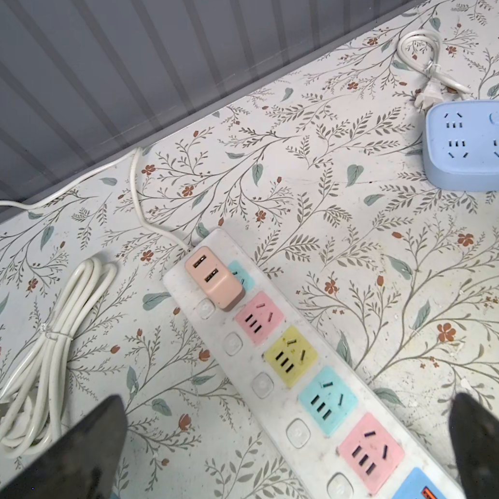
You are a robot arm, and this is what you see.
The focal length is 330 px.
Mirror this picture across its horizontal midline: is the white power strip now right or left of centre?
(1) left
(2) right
2
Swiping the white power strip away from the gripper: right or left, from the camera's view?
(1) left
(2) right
2
